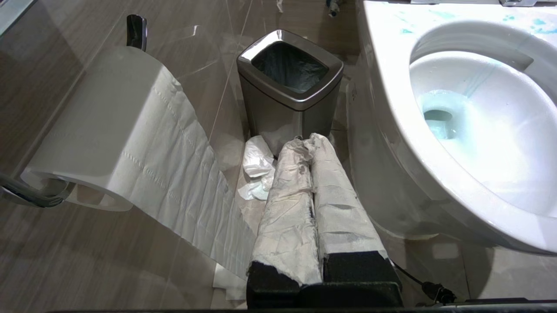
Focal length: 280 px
Distance of the paper roll at (109, 126) relative to the spot at (299, 103)? Tell me briefly. My estimate is 463 millimeters.
depth of the paper roll at (109, 126)
Tell me briefly. 169 millimeters, roughly.
From the camera's point of view, which is nearer: the spot at (528, 153) or the spot at (9, 282)? Tell me briefly. That's the spot at (9, 282).
How far away from the viewer does the spot at (455, 193) sit? Tell me briefly. It's 353 millimeters away.
How far from the camera would you say the spot at (51, 266) is? Tell me briefly. The spot at (51, 266) sits about 224 millimeters away.
